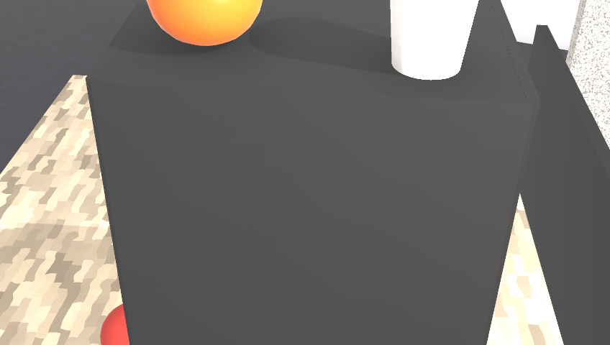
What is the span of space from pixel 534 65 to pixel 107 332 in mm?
938

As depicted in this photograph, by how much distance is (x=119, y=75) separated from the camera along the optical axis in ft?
1.57

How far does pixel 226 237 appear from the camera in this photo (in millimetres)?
533

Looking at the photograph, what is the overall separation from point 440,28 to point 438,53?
0.059ft

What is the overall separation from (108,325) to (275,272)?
38.1 cm

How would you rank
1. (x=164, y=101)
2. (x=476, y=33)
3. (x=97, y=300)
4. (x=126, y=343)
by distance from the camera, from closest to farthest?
(x=164, y=101) < (x=476, y=33) < (x=126, y=343) < (x=97, y=300)

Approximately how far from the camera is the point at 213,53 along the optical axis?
50.7 centimetres

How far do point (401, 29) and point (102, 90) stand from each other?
0.19m

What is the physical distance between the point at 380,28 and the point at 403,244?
159 millimetres

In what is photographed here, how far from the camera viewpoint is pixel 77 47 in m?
3.81

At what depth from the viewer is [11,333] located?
36.64 inches

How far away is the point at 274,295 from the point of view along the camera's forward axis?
1.842 ft

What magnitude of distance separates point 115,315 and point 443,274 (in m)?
0.46

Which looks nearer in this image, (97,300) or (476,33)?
(476,33)

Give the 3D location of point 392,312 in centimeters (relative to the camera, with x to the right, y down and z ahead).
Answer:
(6.6, 10.6, 56.3)

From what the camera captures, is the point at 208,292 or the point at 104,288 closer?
the point at 208,292

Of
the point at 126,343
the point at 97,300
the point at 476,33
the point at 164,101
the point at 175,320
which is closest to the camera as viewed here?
the point at 164,101

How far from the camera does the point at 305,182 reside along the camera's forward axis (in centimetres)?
50.2

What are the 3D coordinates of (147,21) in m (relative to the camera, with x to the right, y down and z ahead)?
(-0.116, -0.112, 0.550)

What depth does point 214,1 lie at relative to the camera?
47.2cm

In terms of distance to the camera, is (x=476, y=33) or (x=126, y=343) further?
(x=126, y=343)

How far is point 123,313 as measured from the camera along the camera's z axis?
859 mm

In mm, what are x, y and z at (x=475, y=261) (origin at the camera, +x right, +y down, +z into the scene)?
(121, 63, 529)
